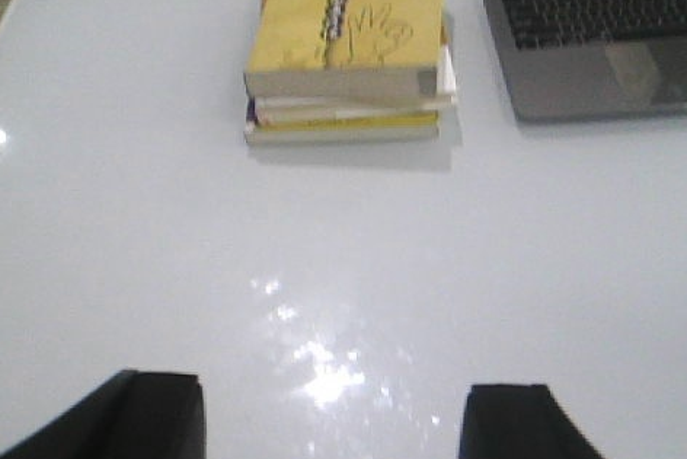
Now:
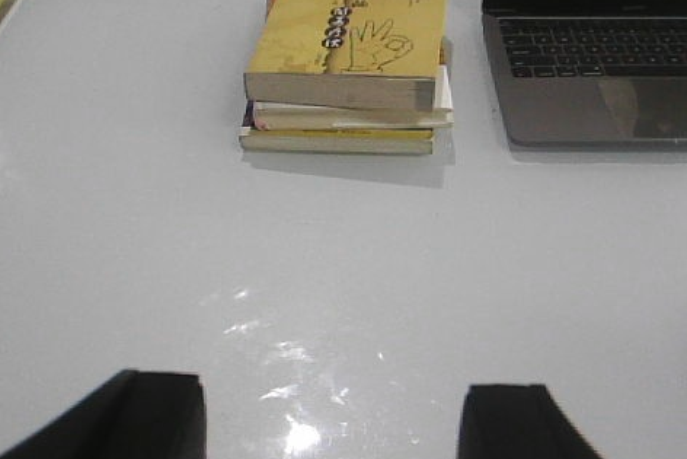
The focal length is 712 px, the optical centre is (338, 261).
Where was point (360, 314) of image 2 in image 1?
[374, 308]
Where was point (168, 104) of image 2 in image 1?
[171, 102]
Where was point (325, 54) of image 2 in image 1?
[324, 47]
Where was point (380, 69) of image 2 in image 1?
[381, 59]
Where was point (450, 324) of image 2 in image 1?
[464, 313]
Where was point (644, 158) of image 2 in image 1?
[654, 126]
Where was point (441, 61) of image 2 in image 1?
[442, 42]
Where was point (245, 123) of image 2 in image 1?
[248, 118]
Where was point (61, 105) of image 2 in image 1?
[66, 111]
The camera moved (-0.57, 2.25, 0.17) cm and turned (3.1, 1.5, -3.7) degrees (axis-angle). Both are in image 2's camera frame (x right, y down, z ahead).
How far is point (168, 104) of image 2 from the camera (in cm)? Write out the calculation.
Match in image 1: (171, 102)
Lens distortion: small
Without the rotation = (171, 102) rotated by (-3.1, -1.5, 3.7) degrees = (163, 130)
Shift in y = 130 − 104 = 26 px
Pixels from centre = 130 − 261 = -131 px
Depth = (focal length × move down − pixels from centre × move ahead) / shift = (712 × 2.25 − (-131) × 0.17) / 26 = (1602 − (-22.27)) / 26 = 1624.27 / 26 = 62.5 cm
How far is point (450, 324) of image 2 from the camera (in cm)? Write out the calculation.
Match in image 1: (464, 313)
Lens distortion: small
Without the rotation = (464, 313) rotated by (-3.1, -1.5, 3.7) degrees = (441, 359)
Shift in y = 359 − 324 = 35 px
Pixels from centre = 359 − 261 = 98 px
Depth = (focal length × move down − pixels from centre × move ahead) / shift = (712 × 2.25 − 98 × 0.17) / 35 = (1602 − 16.66) / 35 = 1585.34 / 35 = 45.3 cm
